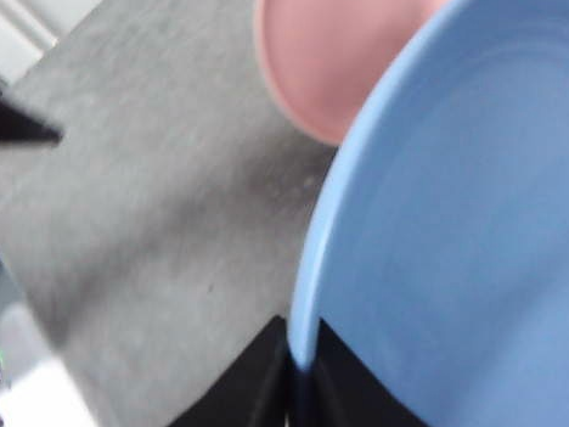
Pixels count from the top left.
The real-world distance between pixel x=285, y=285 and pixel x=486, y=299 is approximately 33.8cm.
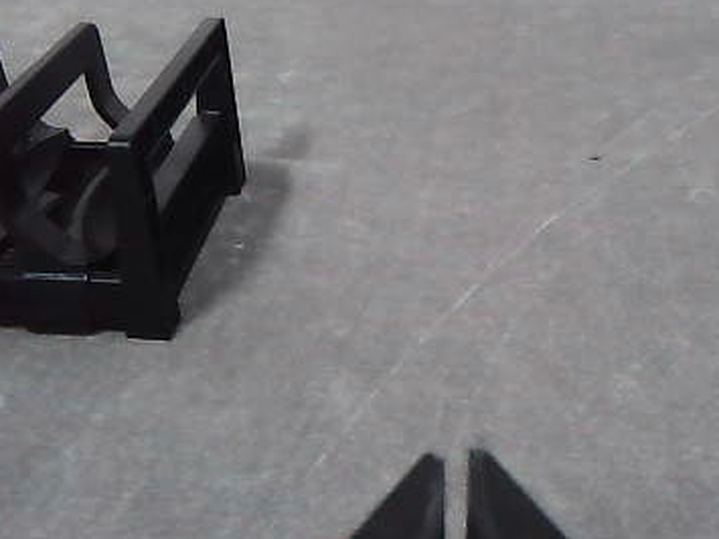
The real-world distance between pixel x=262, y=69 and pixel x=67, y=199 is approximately 20.5cm.
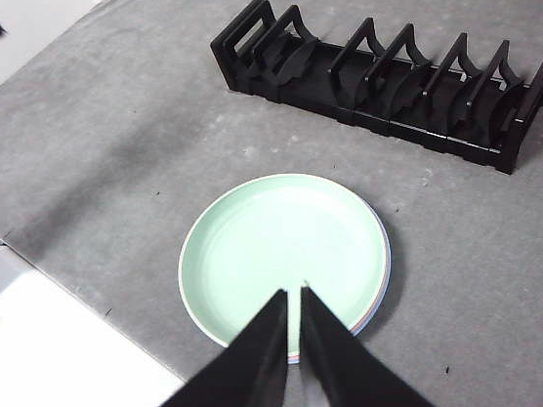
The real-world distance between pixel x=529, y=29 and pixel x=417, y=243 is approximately 34.9cm.
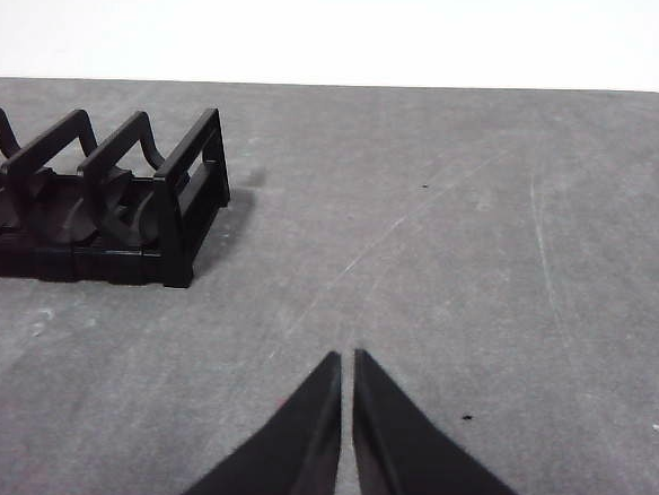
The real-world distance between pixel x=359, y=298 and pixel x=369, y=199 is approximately 13.0cm.
